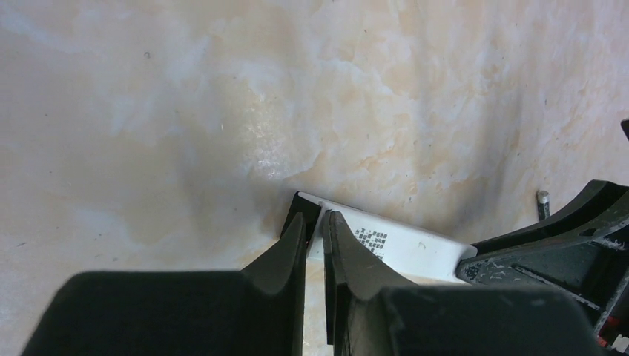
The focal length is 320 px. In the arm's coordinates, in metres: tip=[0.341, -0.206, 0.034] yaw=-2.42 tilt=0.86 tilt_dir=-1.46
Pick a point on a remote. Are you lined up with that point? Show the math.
Remote: pixel (404, 248)
Going straight down, the gripper lands at: (315, 217)
Offset right in the picture ≈ 0.059 m
Offset up in the picture ≈ -0.029 m
Picture right, in the arm's axes = (cos(yaw), sin(yaw)) = (cos(-2.42), sin(-2.42)) = (-0.751, -0.661)
Picture up, in the arm's axes = (-sin(yaw), cos(yaw)) = (0.661, -0.751)
Move = offset right · picture right + offset up · picture up = 0.059 · (-0.751, -0.661) + (-0.029) · (0.661, -0.751) = (-0.063, -0.017) m
Goal = tip + move = (0.341, -0.206) + (-0.063, -0.017) = (0.278, -0.223) m
Length of the move = √((-0.063)² + (-0.017)²) = 0.065 m
Lined up (within 0.02 m)? 0.065 ≥ 0.02, so no
